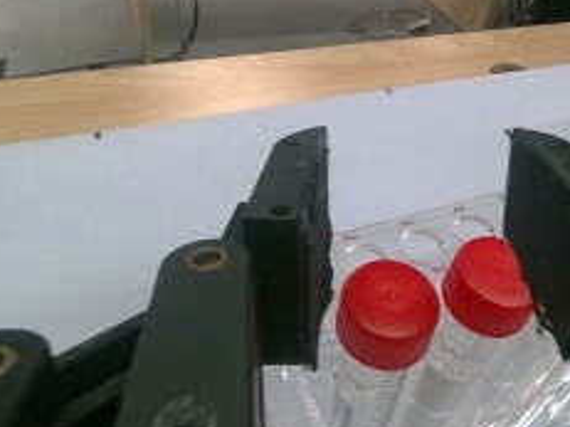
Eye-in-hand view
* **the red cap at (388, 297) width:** 0.8 inches.
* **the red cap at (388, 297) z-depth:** 4.3 inches.
